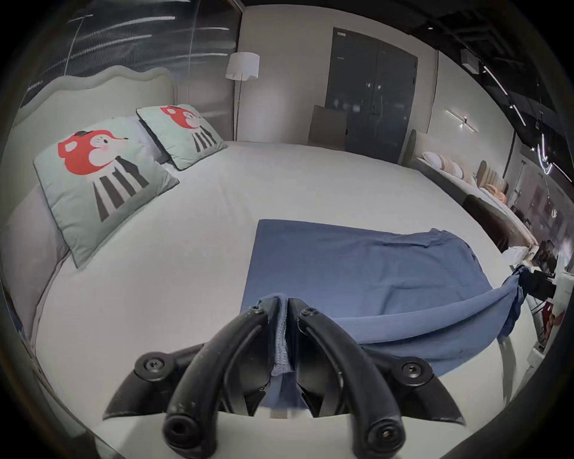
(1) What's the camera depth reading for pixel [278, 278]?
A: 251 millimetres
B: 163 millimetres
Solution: A
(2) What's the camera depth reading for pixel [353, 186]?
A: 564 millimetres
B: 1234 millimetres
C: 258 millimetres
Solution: A
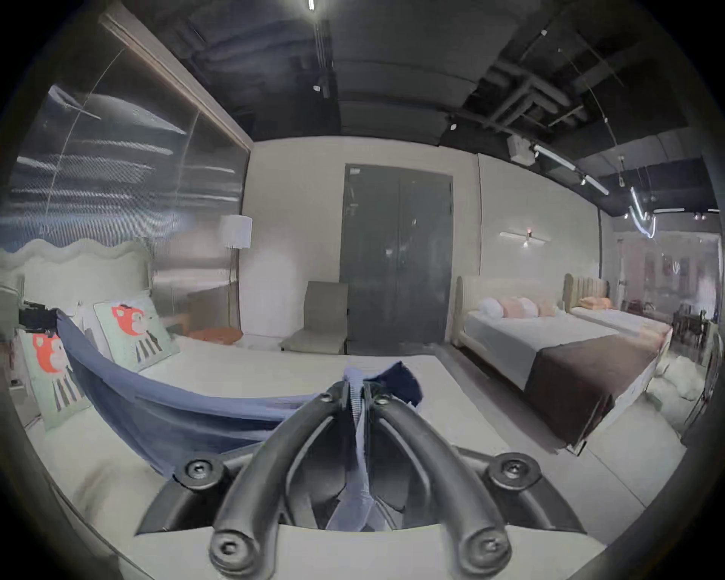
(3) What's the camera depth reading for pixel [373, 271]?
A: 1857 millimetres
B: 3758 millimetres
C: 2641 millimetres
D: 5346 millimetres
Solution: C
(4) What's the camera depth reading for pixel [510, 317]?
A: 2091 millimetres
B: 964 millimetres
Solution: A
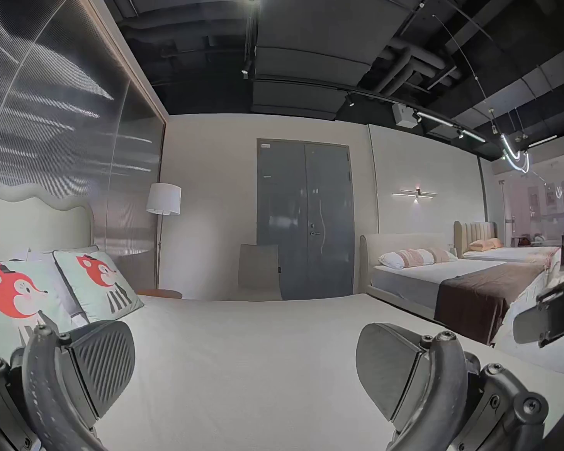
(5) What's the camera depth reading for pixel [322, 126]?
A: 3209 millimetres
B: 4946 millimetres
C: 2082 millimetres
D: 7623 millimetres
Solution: A
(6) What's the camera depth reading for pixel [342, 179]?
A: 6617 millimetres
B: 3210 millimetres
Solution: B
